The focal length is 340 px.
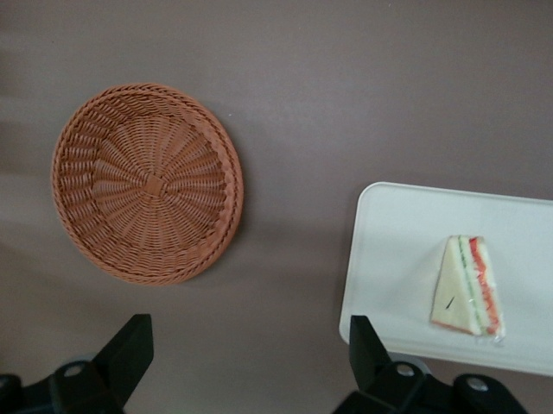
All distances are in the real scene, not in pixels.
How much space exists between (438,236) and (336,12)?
14.22 inches

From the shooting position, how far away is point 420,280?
517mm

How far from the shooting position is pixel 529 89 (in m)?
0.465

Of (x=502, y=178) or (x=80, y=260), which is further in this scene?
(x=80, y=260)

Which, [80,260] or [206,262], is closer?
[206,262]

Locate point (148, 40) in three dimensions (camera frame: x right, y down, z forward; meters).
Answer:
(-0.198, -0.259, 0.505)

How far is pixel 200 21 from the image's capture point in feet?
1.621

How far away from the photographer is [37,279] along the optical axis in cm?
58.4

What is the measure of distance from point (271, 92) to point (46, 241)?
457mm

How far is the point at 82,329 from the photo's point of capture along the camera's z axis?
1.934 ft

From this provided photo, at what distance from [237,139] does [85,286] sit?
36.9 centimetres

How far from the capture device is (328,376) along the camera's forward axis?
0.556 metres

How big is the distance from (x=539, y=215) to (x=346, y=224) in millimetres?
280

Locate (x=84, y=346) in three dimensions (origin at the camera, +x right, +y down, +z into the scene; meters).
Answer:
(-0.348, 0.241, 0.594)

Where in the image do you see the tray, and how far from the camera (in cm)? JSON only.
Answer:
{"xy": [389, 250], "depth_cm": 51.5}

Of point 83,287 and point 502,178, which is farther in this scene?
point 83,287

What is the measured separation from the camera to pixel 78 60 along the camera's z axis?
0.521m

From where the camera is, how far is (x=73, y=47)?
518 millimetres
